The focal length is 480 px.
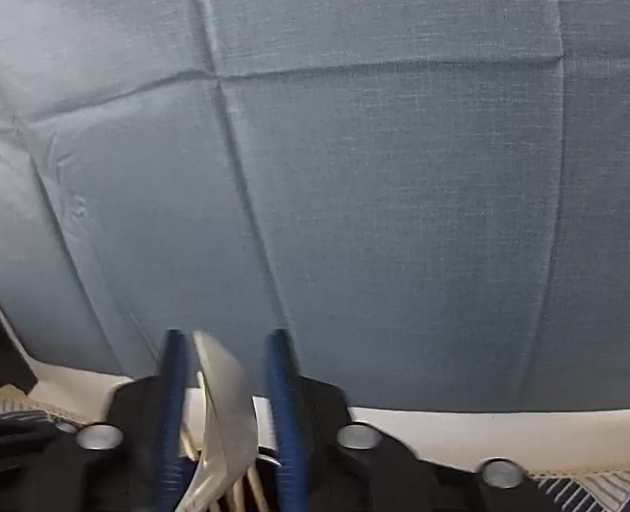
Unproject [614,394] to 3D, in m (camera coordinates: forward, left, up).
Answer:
(0.365, -0.278, -0.126)

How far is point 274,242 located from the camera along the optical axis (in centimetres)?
34.3

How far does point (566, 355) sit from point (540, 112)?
0.200 m

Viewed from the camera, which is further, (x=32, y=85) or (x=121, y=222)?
(x=121, y=222)

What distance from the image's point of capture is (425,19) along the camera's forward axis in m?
0.236

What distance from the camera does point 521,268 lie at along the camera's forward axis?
311mm

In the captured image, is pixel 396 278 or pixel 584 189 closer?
pixel 584 189

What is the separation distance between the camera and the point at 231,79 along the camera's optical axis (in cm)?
27.7

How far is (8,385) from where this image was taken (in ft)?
1.733

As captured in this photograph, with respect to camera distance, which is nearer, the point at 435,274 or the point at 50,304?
the point at 435,274

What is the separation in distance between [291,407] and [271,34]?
0.227 meters

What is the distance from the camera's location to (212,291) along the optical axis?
0.389 metres

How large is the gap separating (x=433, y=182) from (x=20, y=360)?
22.42 inches

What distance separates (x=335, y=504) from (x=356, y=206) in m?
0.249

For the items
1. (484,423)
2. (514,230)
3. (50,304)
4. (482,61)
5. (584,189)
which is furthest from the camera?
(50,304)

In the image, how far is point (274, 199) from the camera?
1.054ft

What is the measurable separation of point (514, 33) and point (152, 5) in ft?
0.709

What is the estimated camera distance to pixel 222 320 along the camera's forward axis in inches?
16.03

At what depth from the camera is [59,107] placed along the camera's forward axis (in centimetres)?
31.5

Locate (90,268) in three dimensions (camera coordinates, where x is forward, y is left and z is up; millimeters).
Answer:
(411, 205, -14)

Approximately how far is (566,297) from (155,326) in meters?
0.356

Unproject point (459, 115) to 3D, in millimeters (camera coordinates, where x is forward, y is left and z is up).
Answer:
(263, -86, 78)

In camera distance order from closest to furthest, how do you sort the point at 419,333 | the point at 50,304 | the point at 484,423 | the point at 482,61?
1. the point at 482,61
2. the point at 419,333
3. the point at 484,423
4. the point at 50,304
